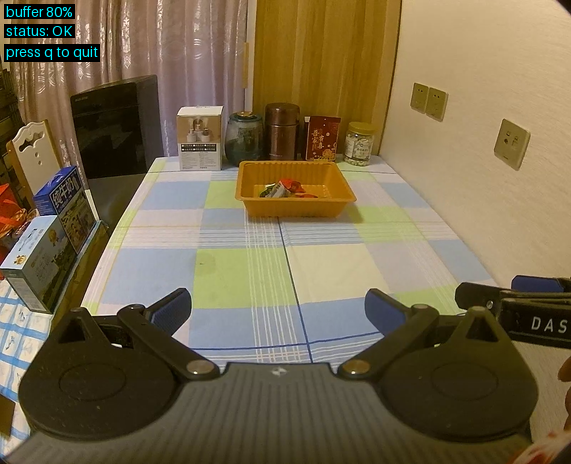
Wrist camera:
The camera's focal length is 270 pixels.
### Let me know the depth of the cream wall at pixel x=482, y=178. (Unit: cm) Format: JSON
{"result_cm": 50.3}

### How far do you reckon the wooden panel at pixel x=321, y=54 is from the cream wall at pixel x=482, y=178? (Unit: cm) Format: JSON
{"result_cm": 62.7}

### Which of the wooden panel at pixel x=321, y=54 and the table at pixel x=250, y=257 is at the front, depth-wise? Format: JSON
{"result": "table"}

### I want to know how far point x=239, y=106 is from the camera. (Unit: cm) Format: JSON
{"result_cm": 156.5}

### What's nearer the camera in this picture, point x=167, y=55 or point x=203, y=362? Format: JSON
{"result": "point x=203, y=362"}

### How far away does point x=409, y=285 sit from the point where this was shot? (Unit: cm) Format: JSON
{"result_cm": 46.8}

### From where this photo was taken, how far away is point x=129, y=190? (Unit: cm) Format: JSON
{"result_cm": 100.1}

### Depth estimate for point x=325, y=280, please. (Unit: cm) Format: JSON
{"result_cm": 47.5}

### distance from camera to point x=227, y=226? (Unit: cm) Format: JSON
{"result_cm": 58.9}

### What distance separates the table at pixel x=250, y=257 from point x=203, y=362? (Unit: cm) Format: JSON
{"result_cm": 45.7}

